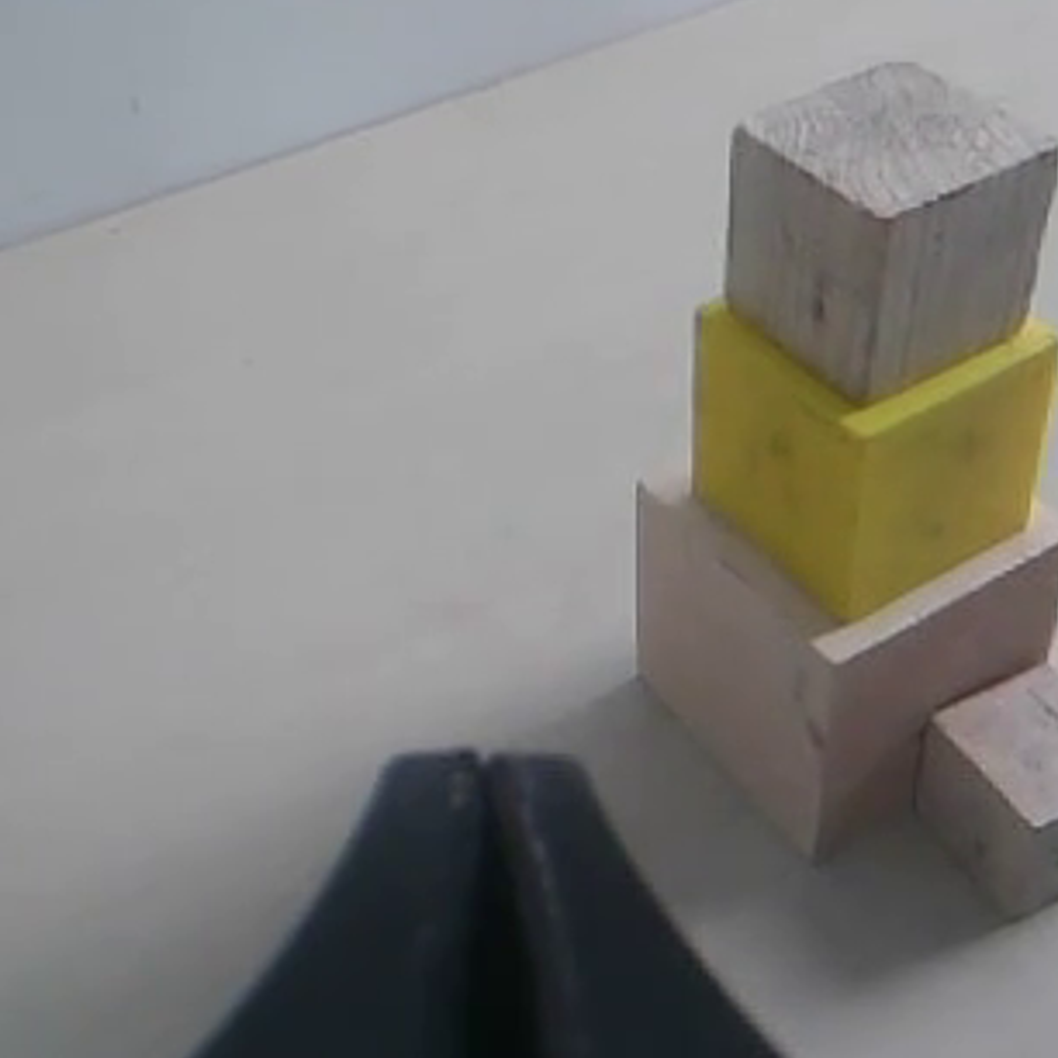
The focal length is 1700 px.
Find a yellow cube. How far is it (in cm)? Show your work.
Pixel: (869, 503)
Opposite edges: (695, 455), (1033, 477)
Size in pixels = sqrt((1033 - 695)**2 + (477 - 455)**2) = 339 px
Actual size ~ 7.5 cm
Distance = focal length * actual size / size in pixels = 1700 * 7.5 / 339 = 37.6 cm
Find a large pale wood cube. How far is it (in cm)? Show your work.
Pixel: (890, 195)
Opposite edges: (843, 392), (916, 68)
Size in pixels = sqrt((916 - 843)**2 + (392 - 68)**2) = 332 px
Actual size ~ 6.8 cm
Distance = focal length * actual size / size in pixels = 1700 * 6.8 / 332 = 34.8 cm
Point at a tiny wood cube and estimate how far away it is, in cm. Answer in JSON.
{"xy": [1035, 790], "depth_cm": 38.9}
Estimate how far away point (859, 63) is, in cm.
70.4
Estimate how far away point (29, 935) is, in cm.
41.3
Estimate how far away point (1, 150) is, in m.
0.60
